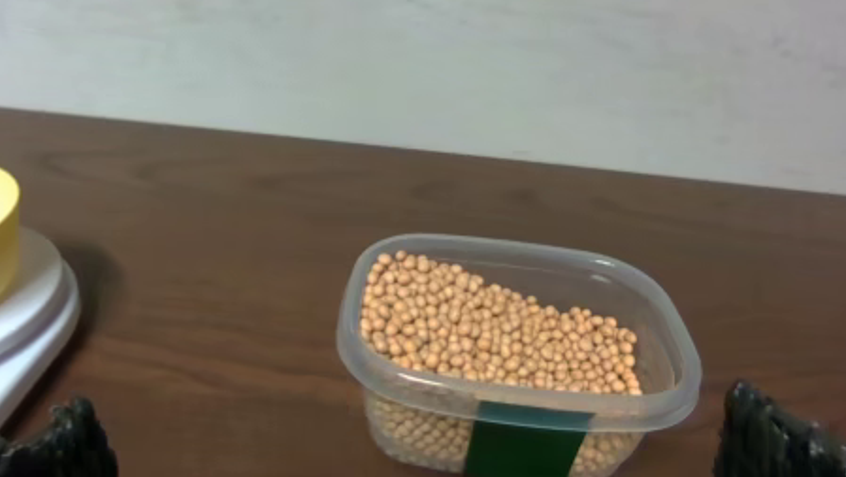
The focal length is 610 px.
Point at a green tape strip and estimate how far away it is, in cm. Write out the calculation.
Location: (522, 455)
Edges: (471, 435), (572, 458)
Apparent size = √((572 - 471)² + (458 - 435)²) = 104 px
Real size ≈ 4.5 cm
Depth = focal length × real size / apparent size = 610 × 4.5 / 104 = 26.4 cm
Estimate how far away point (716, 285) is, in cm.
44.6
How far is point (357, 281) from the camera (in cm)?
28.9
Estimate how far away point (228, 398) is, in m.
0.318
